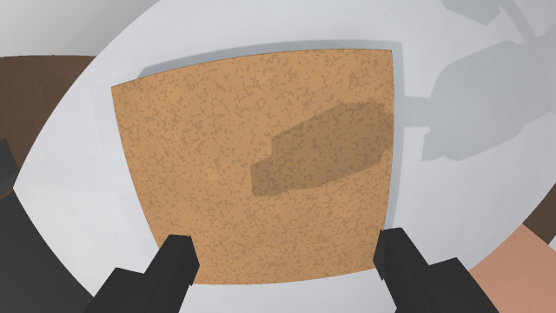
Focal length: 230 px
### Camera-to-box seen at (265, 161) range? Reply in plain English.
In camera coordinates, the box seen at (265, 161) has a depth of 16.0 cm.

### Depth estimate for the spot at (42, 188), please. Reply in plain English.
Seen from the camera, the spot at (42, 188) lies at a depth of 20.2 cm.

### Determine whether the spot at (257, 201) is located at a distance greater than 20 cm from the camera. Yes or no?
no

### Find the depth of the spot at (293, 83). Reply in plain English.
The z-distance from the camera to the spot at (293, 83) is 14.3 cm.

